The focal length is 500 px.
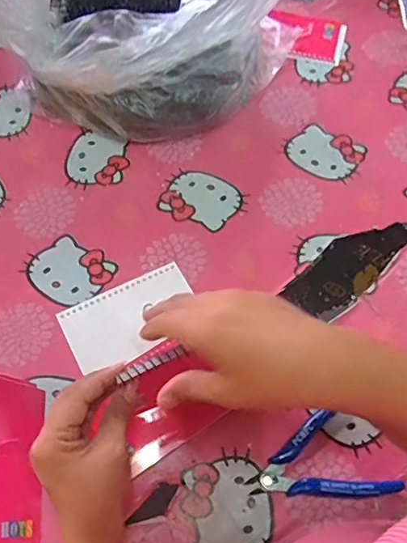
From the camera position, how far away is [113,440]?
328 millimetres

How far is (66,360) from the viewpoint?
0.457 metres

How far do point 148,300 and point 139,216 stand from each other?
0.339 ft

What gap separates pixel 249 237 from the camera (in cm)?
53.6

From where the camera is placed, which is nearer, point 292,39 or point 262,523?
point 262,523

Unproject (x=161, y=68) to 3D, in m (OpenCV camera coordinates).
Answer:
(-0.044, -0.205, 0.532)

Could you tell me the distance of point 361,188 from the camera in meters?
0.579

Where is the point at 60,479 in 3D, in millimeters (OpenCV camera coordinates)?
(-94, 137, 310)

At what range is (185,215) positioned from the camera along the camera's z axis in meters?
0.549

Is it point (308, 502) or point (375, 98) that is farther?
point (375, 98)

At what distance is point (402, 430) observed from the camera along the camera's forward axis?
300 mm

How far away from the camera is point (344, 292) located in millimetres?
508

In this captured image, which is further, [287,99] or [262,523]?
[287,99]

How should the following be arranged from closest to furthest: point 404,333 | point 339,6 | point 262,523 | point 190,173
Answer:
point 262,523
point 404,333
point 190,173
point 339,6

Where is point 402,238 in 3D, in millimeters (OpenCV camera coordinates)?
(206, -32, 549)

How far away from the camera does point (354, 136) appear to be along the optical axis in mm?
618

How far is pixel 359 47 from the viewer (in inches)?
27.44

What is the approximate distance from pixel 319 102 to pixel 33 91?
347 mm

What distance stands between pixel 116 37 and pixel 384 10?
0.426 meters

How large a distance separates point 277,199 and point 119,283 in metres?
0.199

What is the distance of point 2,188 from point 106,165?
0.120m

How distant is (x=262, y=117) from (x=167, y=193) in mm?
159

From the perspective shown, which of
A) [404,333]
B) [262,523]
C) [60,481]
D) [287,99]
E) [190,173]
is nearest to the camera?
[60,481]
